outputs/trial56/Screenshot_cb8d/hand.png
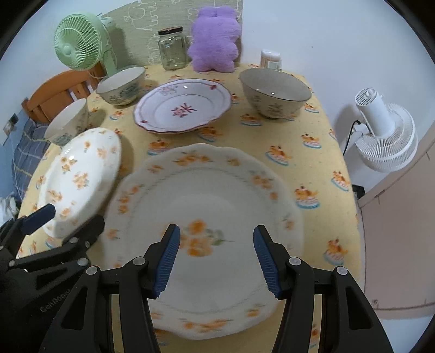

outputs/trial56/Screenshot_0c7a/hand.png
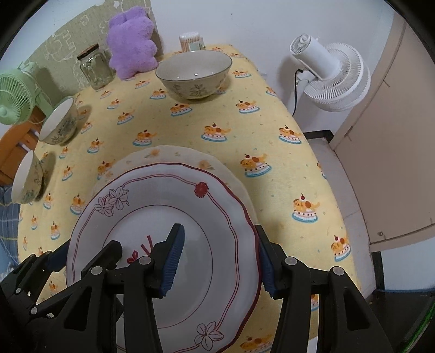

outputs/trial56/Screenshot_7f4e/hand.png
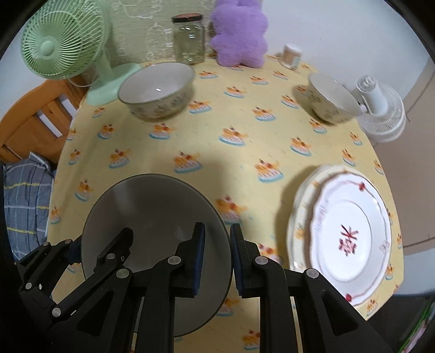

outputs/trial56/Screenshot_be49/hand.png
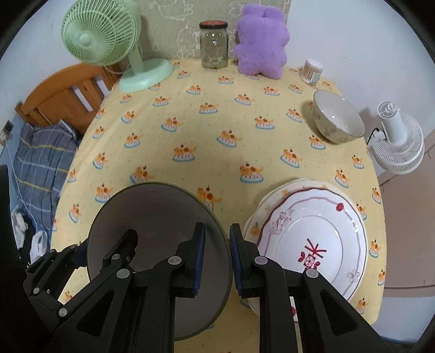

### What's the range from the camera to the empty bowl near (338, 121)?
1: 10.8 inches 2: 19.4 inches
1

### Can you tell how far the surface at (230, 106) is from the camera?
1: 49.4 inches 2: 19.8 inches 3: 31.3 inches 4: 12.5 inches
4

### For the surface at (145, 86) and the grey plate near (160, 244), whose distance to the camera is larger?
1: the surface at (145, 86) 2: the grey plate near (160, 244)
1

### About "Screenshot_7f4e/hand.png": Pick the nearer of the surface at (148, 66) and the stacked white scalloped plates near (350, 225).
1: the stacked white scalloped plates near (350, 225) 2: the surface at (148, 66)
1

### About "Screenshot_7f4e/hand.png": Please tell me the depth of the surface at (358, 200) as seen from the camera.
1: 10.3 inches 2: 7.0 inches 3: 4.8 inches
2

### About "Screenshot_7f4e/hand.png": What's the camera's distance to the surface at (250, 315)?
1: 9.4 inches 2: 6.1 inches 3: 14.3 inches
2

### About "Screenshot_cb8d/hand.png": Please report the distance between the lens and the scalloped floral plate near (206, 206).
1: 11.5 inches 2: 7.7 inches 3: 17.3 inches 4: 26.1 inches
2

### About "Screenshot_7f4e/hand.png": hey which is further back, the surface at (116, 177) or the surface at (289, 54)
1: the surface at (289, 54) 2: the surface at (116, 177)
1

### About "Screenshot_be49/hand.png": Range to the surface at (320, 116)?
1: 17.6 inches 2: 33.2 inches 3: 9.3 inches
3

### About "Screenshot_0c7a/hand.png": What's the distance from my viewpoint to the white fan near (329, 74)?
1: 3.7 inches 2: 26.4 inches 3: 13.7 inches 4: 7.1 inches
3

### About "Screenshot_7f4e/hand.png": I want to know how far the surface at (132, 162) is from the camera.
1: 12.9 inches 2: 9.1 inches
2

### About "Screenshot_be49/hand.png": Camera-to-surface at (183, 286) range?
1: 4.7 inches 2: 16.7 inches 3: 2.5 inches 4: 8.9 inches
3

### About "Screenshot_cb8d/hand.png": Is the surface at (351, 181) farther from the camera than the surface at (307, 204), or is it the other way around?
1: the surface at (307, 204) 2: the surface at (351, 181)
2

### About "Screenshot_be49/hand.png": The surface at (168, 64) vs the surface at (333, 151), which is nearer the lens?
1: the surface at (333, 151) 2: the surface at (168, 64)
1

